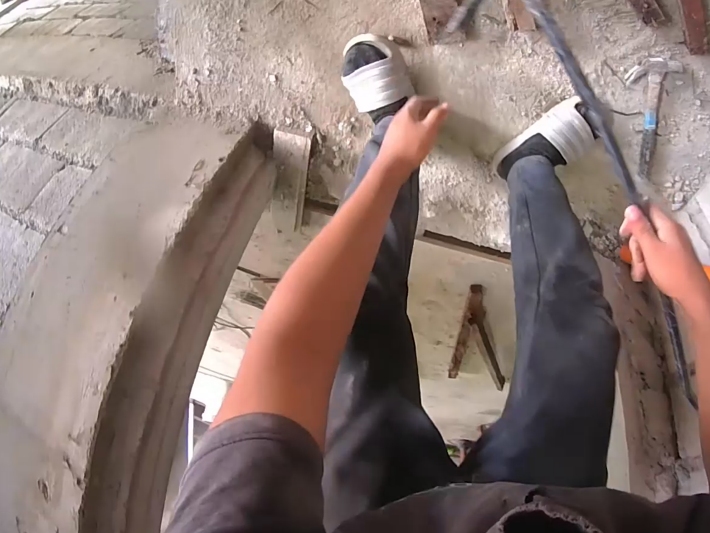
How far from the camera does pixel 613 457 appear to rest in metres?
0.560

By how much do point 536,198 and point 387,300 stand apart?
348mm

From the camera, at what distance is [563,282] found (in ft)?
1.560

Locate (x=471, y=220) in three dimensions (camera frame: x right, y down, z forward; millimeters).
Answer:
(304, -120, 942)

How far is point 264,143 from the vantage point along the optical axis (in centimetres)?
84.8

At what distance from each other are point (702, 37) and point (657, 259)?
20.31 inches

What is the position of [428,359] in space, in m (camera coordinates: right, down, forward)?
(0.338, 0.451, 1.737)

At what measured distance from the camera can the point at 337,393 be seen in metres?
0.407

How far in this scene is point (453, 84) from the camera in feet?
2.155

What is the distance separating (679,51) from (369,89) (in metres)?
0.636

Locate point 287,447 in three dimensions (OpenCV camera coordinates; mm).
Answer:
(-51, 122, 232)

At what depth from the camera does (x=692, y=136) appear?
1.817 feet

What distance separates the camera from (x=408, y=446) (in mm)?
397

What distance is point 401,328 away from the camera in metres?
0.463

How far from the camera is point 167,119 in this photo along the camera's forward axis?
0.798 m
